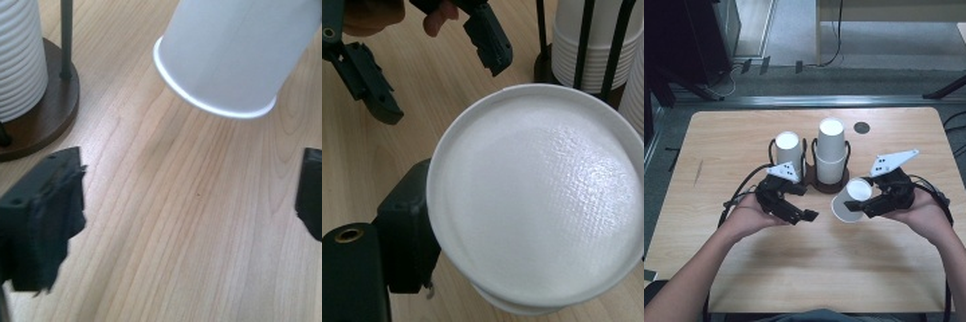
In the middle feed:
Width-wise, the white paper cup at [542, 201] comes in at 57 mm.
